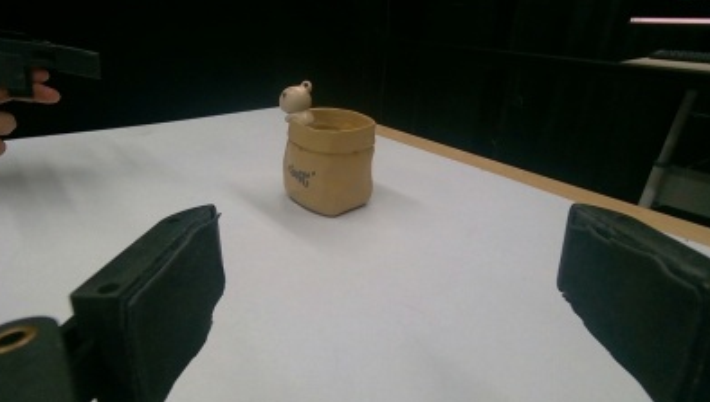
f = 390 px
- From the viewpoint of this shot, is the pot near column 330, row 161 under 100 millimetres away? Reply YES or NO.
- NO.
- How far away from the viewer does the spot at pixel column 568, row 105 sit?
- About 159.3 centimetres.
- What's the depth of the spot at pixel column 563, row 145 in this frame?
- About 166.8 centimetres.
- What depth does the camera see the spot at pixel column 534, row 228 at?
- About 34.3 centimetres.
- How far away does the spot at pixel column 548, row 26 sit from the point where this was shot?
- About 148.0 centimetres.
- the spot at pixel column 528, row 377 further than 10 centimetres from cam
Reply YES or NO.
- YES.
